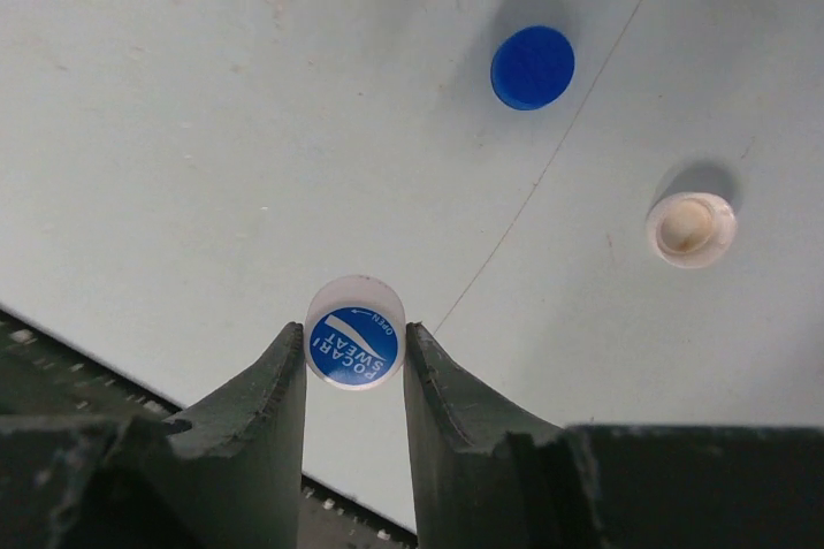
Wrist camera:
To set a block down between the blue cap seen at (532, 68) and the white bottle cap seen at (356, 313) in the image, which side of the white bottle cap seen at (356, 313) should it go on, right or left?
Right
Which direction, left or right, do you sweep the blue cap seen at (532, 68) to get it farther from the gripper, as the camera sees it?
Right
